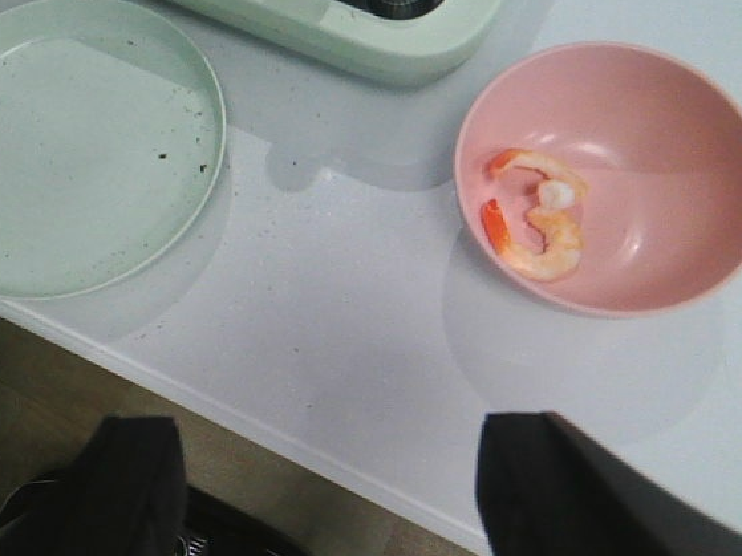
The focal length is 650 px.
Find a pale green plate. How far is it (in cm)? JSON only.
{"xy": [61, 137], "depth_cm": 38.1}
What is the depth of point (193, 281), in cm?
35.0
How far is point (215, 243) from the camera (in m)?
0.356
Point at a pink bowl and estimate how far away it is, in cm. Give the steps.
Position in the image: (648, 130)
Edge pixels: (599, 43), (599, 313)
Size in pixels = 313 − 43 = 270 px
Actual size ≈ 12.7 cm
Distance from the camera = focal length × actual size / size in pixels = 650 × 12.7 / 270 = 30.6 cm
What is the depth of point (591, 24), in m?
0.383
